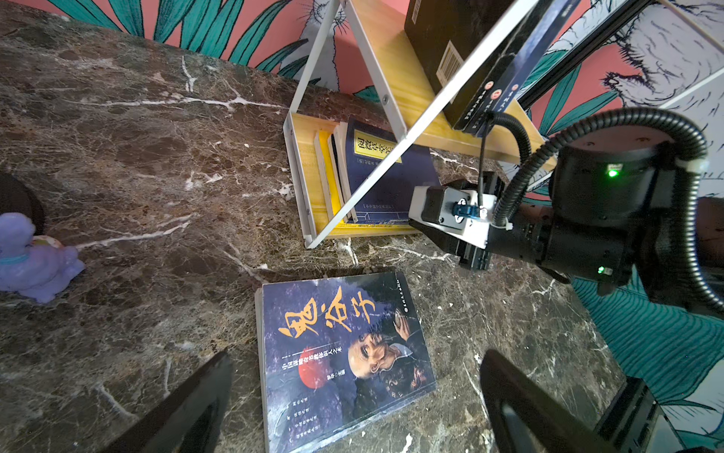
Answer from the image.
Gripper direction (vertical, image) to get closer to the yellow label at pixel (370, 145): up.
Relative to the navy labelled book at pixel (383, 206), the gripper is on the left.
The navy labelled book at pixel (383, 206) is the target; the vertical direction the portrait book at pixel (345, 367) needs to travel in the image is up.
In the image, the sideways direction toward the yellow label for the gripper is right.
